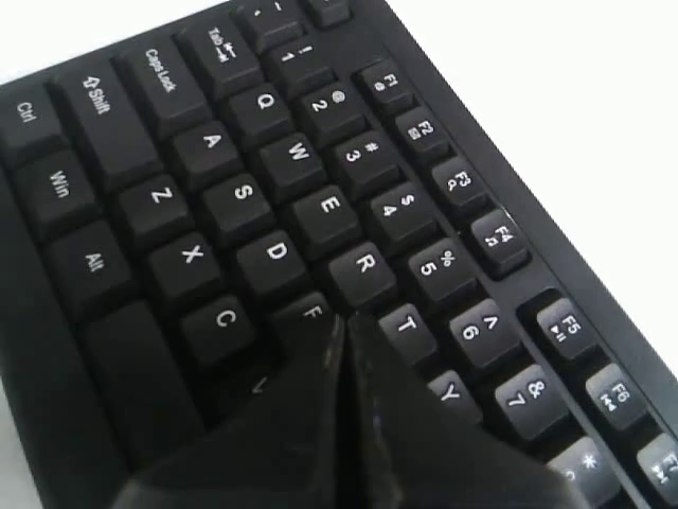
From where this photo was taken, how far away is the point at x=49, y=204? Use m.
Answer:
0.135 meters
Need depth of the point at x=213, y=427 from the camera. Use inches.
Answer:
4.7 inches
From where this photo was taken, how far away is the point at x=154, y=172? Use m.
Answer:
0.141 meters
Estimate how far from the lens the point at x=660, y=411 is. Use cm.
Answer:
12.9 centimeters
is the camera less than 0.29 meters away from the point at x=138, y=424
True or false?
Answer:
True
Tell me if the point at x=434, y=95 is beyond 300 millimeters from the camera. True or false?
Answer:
False
